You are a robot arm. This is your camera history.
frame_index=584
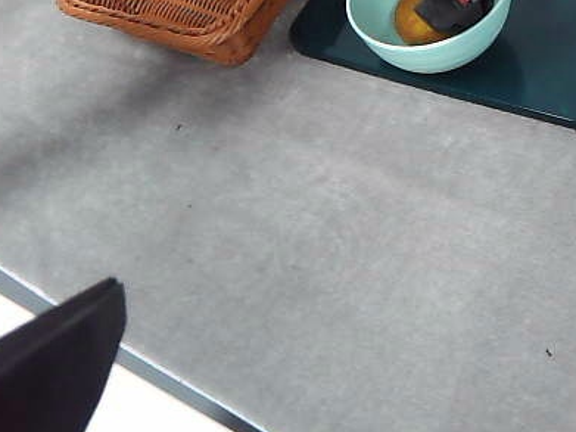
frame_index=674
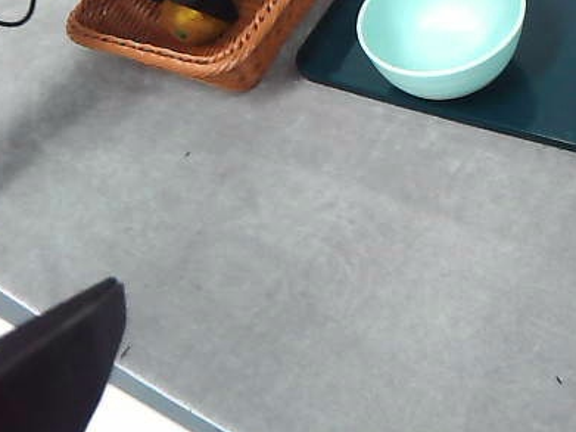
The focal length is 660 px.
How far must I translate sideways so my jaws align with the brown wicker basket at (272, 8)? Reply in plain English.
I'd say 7.5 centimetres left.
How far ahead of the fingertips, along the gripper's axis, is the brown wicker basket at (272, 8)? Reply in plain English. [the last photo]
About 41.4 centimetres along the axis.
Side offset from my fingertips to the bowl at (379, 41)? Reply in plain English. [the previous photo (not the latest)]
Should be 0.8 centimetres right.
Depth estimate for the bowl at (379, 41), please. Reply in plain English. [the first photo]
I'd say 47.9 centimetres.
